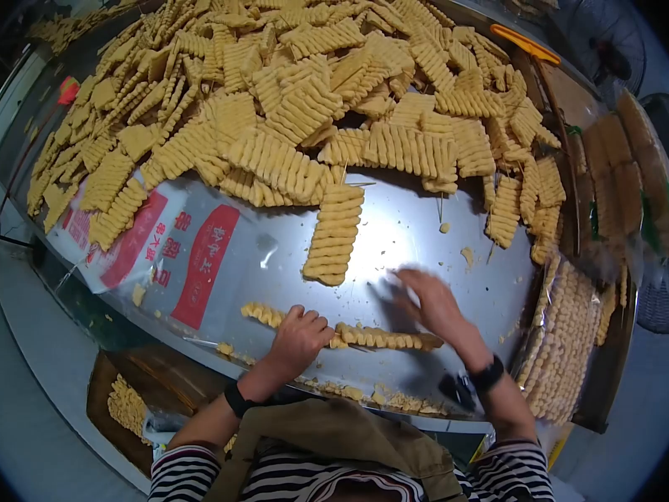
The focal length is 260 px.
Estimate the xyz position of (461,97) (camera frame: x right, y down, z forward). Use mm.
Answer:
(281, -335, 440)

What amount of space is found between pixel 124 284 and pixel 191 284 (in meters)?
0.17

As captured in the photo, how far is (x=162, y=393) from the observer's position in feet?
2.25

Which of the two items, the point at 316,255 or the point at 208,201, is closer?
the point at 316,255

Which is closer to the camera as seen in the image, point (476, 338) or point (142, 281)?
point (476, 338)

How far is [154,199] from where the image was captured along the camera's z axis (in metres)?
0.47

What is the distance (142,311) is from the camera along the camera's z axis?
16.50 inches

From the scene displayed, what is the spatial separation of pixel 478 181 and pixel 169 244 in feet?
2.25

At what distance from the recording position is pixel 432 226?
48.0 cm

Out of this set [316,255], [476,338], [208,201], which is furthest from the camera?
[208,201]

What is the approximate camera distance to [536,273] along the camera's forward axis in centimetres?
46.4

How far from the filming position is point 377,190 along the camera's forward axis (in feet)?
1.60

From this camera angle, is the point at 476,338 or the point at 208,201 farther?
the point at 208,201

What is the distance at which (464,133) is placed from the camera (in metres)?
0.45

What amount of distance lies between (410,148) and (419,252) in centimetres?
19.4

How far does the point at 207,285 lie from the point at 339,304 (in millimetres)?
252

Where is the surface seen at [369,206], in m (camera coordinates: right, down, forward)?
(0.066, -0.083, 0.478)

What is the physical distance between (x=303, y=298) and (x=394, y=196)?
258mm

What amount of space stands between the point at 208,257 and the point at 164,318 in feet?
0.54

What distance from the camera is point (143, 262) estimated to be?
0.44 metres

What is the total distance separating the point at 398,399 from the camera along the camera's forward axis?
0.41 meters

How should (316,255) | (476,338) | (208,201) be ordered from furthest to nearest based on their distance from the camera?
1. (208,201)
2. (316,255)
3. (476,338)

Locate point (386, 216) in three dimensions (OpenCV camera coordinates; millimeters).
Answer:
(99, -64, 478)
